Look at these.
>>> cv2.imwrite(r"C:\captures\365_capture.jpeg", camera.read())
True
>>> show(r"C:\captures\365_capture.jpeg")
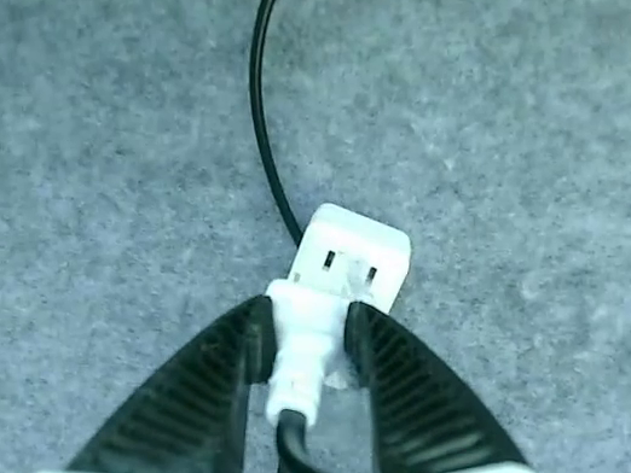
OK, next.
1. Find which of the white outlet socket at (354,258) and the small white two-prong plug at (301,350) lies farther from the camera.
The white outlet socket is further.
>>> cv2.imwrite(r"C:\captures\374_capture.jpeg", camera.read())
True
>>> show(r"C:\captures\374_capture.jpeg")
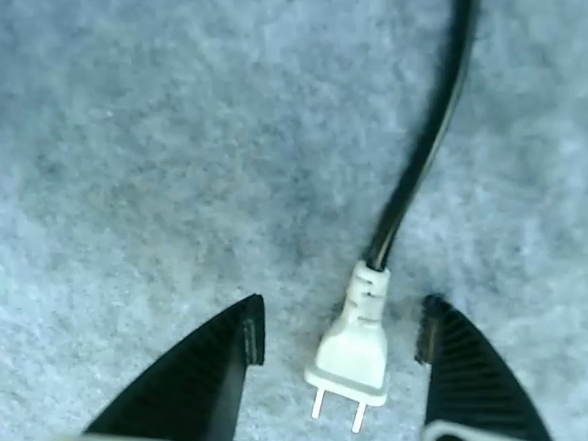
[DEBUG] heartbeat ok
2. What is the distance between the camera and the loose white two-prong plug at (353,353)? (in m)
I'd say 0.134 m.
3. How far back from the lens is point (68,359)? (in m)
It's 0.188 m away.
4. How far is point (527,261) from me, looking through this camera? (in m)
Approximately 0.116 m.
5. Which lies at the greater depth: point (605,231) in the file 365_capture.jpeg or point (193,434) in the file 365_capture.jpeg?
Point (605,231) in the file 365_capture.jpeg is the more distant one.
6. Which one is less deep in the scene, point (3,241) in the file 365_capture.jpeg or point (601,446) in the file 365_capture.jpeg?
Should be point (601,446) in the file 365_capture.jpeg.
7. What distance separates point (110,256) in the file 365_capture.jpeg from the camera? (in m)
I'd estimate 0.188 m.
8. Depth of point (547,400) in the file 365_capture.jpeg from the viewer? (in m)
0.168 m from the camera.
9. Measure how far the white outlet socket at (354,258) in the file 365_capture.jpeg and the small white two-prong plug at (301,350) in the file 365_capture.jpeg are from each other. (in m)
That's roughly 0.036 m.
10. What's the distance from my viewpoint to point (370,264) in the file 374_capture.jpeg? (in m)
The depth is 0.126 m.
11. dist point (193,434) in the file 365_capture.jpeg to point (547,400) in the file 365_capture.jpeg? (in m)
Somewhere around 0.123 m.
